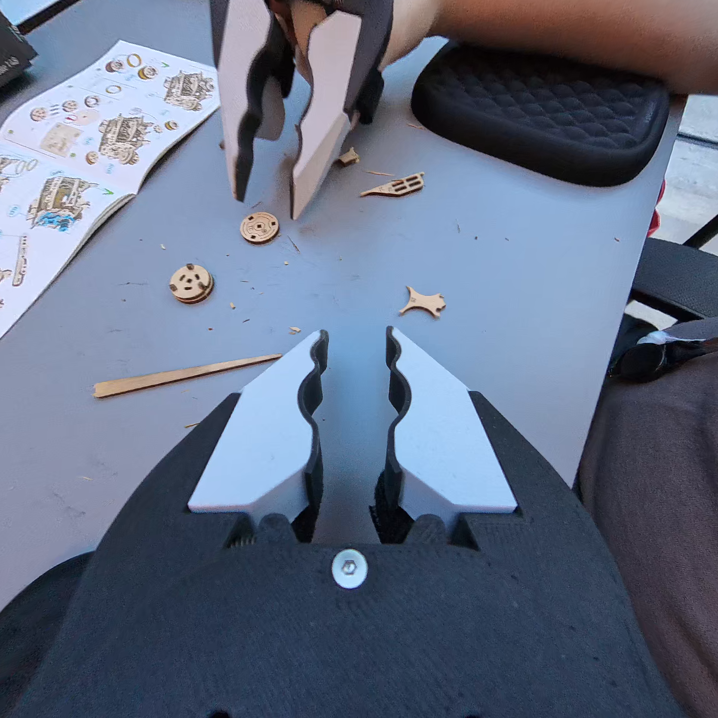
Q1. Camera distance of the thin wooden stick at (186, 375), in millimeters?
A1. 170 mm

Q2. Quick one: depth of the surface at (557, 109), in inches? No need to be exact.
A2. 9 in

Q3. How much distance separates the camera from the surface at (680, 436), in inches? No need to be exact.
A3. 6 in

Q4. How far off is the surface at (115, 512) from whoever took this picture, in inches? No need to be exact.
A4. 6 in

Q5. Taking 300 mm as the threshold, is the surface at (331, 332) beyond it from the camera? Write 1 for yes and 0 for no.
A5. 0

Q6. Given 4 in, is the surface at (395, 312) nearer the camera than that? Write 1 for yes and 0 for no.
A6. 0

